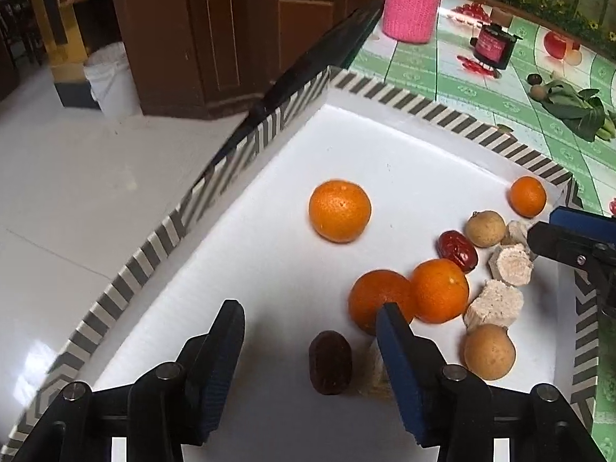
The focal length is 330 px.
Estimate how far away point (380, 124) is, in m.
0.257
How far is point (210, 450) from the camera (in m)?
0.115
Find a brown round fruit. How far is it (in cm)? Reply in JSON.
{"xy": [380, 286], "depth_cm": 13.9}
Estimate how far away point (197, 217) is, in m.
0.160
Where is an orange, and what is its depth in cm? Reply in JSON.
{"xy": [341, 209], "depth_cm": 16.6}
